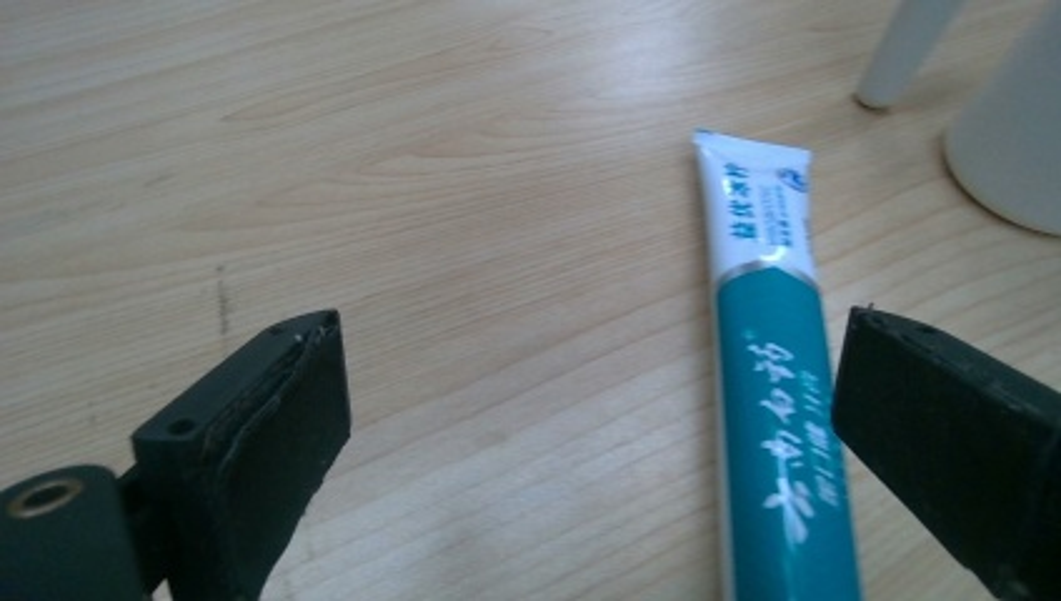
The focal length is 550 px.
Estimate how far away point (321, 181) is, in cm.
21.8
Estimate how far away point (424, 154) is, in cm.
22.5
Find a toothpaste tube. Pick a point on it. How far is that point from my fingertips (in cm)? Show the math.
Where the fingertips would meet: pixel (577, 336), depth ~ 11.4 cm
Toothpaste tube: pixel (786, 514), depth ~ 12.9 cm
Forward = object depth - fingertip depth = 12.9 - 11.4 = 1.5 cm
Right of the fingertips ~ 5.2 cm
Down from the fingertips ~ 4.4 cm
Total distance = sqrt(forward**2 + right**2 + down**2) = sqrt(1.5**2 + 5.2**2 + 4.4**2) = 7.0 cm
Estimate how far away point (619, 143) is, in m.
0.225
